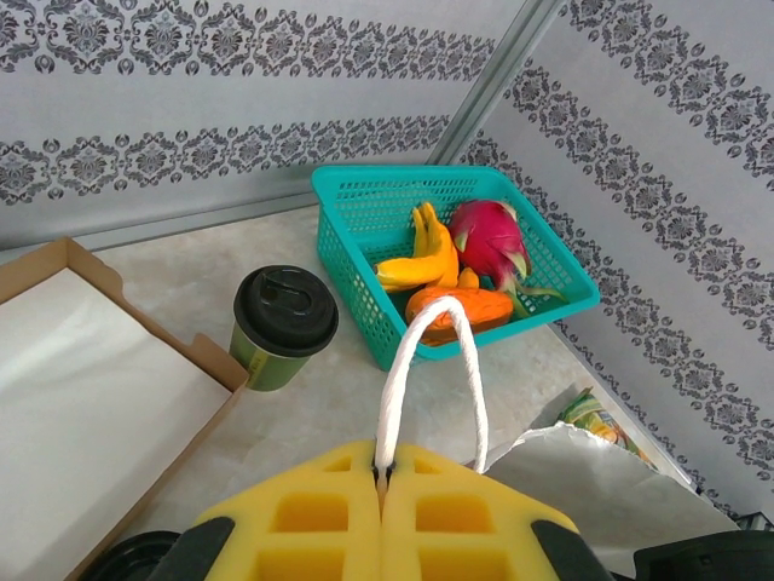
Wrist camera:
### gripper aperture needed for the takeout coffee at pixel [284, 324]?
0.101 meters

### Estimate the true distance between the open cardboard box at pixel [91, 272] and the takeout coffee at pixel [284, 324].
0.200 meters

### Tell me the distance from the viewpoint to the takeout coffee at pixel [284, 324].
0.376 meters

